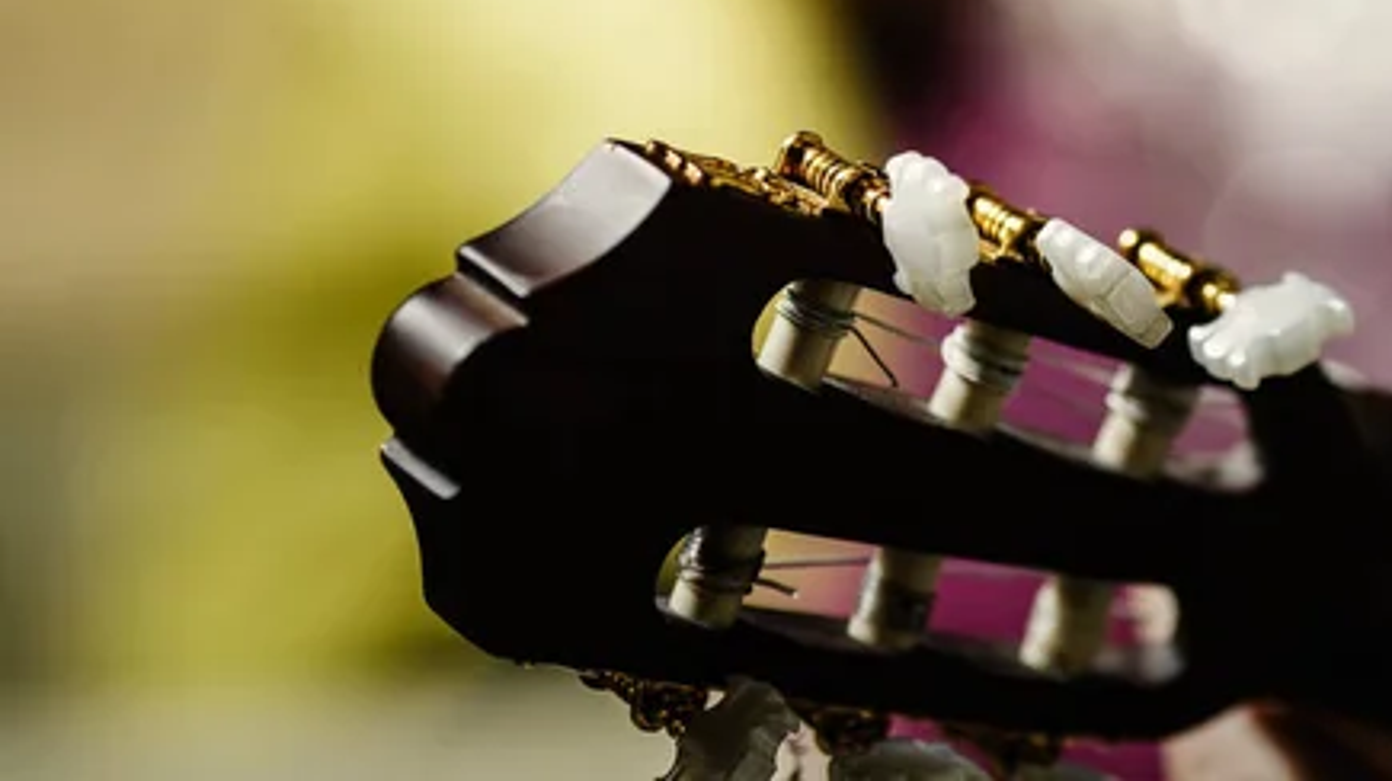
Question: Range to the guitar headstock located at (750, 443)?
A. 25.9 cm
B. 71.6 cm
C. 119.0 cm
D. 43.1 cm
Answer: D. 43.1 cm

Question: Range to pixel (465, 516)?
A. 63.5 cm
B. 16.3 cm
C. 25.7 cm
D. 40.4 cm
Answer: D. 40.4 cm

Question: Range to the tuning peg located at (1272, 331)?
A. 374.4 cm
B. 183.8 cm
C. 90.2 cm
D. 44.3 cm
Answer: D. 44.3 cm

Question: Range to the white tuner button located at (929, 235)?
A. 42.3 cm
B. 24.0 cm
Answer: A. 42.3 cm

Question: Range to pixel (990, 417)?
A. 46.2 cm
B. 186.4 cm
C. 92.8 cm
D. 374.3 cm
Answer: A. 46.2 cm

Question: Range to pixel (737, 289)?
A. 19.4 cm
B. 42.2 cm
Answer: B. 42.2 cm

